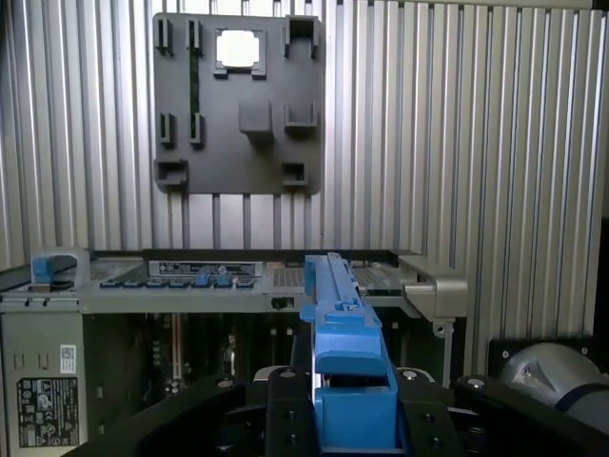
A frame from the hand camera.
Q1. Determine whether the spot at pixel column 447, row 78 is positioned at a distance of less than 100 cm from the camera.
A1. yes

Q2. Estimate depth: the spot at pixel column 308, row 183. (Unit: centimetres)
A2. 48.7 cm

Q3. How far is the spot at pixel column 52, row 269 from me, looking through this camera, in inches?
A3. 12.9 in

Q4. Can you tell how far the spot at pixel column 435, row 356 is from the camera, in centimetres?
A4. 38.3 cm

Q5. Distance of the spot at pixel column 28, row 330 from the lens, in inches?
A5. 12.4 in

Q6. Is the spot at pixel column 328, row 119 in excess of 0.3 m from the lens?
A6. yes

